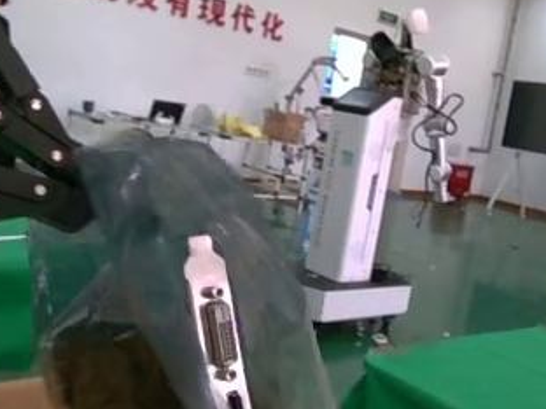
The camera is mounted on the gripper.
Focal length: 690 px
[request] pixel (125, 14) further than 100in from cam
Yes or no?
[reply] yes
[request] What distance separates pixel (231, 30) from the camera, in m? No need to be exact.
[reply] approximately 6.33m
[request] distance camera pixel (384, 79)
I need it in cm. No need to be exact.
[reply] approximately 334cm
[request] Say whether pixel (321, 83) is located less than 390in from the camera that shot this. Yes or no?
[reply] yes
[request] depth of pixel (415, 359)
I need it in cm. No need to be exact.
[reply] approximately 91cm
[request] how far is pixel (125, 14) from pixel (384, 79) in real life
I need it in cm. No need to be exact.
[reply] approximately 323cm
